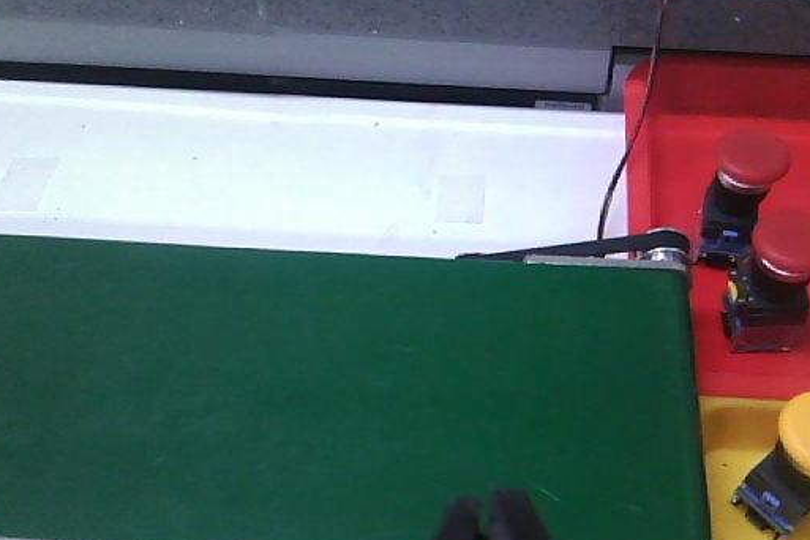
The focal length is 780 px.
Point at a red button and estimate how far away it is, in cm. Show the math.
Position in the image: (753, 157)
Edges: (717, 157), (790, 157)
Size in pixels = 790 - 717 = 73 px
Actual size ~ 3.6 cm
Depth = focal length * actual size / size in pixels = 780 * 3.6 / 73 = 38.5 cm
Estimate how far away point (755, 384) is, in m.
0.375
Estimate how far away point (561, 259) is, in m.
0.367
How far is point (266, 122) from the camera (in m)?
0.528
